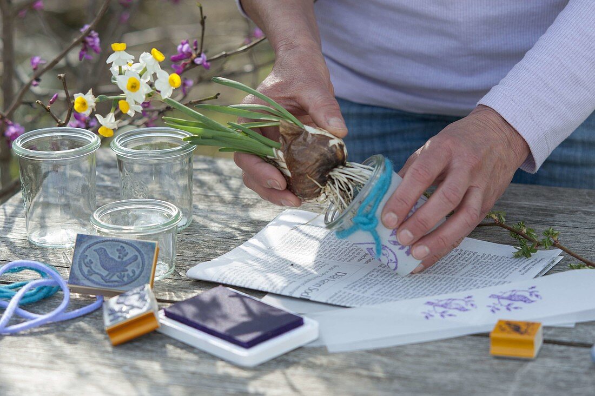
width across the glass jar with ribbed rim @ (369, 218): 8.9 cm.
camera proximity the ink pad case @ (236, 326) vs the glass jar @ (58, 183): The ink pad case.
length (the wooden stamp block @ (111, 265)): 7.2 cm.
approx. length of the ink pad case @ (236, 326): 12.3 cm.
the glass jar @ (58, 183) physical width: 7.0 cm.
